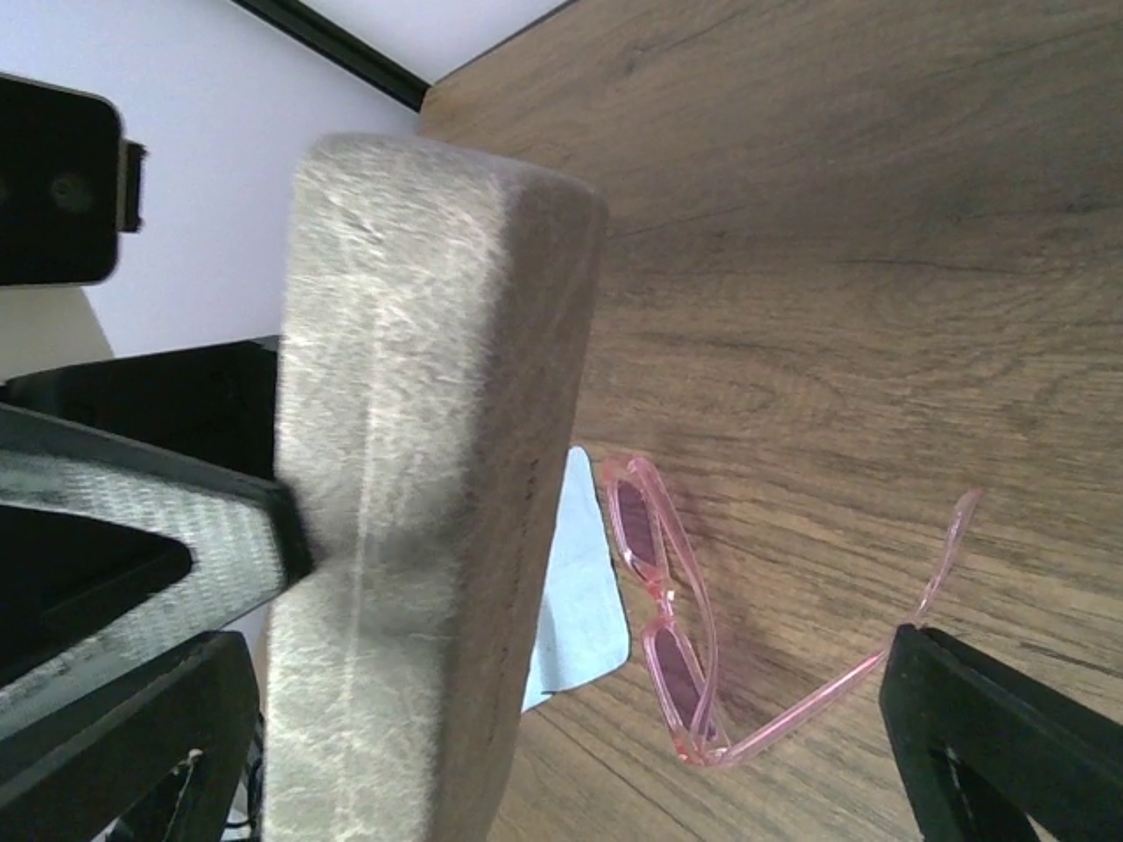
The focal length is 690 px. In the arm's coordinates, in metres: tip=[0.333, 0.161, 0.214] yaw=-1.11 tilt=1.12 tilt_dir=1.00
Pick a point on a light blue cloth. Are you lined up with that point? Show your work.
Light blue cloth: pixel (583, 639)
Where the gripper would land if lowered straight down: (1033, 712)
Error right in the image ~ -0.209 m
Error up in the image ~ 0.045 m
Image right, in the arm's axes = (cos(yaw), sin(yaw)) = (cos(-1.11), sin(-1.11)) = (0.445, -0.896)
Image up, in the arm's axes = (-sin(yaw), cos(yaw)) = (0.896, 0.445)
Move = error right * image right + error up * image up = -0.209 * (0.445, -0.896) + 0.045 * (0.896, 0.445) = (-0.053, 0.207) m
Target = tip + move = (0.333, 0.161) + (-0.053, 0.207) = (0.280, 0.368) m
Distance to move = sqrt((-0.053)**2 + 0.207**2) = 0.214 m
Lined up (within 0.02 m)? 0.214 >= 0.02, so no
